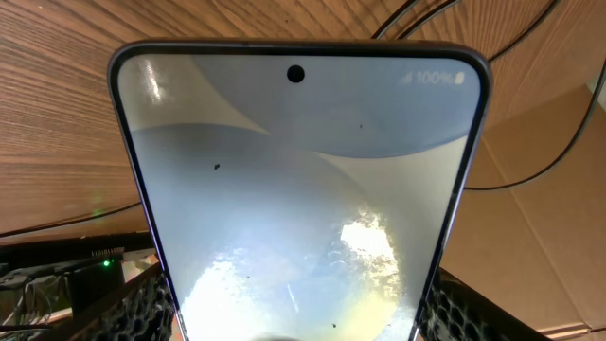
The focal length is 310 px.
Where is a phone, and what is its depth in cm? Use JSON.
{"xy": [299, 140], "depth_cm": 6.5}
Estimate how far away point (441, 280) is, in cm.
8.3
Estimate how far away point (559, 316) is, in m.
0.613
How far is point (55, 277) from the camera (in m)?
0.376
